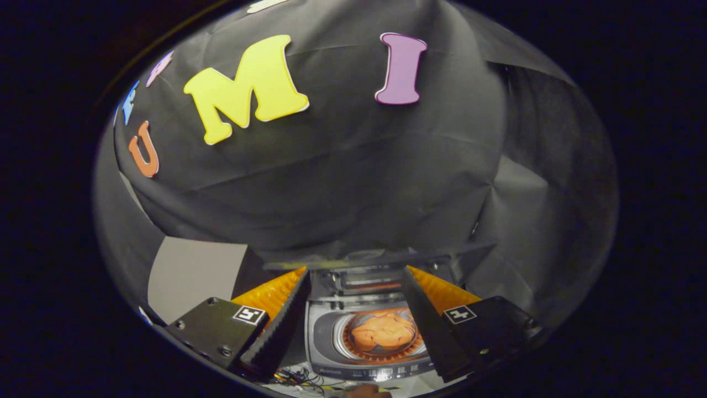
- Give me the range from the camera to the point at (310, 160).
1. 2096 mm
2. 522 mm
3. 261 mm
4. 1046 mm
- 2. 522 mm
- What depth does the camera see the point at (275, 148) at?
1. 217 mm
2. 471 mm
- 2. 471 mm
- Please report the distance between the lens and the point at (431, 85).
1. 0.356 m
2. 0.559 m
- 1. 0.356 m
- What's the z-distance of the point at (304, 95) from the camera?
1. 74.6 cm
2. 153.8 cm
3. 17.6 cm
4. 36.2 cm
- 4. 36.2 cm
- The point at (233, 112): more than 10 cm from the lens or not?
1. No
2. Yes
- 2. Yes
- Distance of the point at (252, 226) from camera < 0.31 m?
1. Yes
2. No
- 2. No
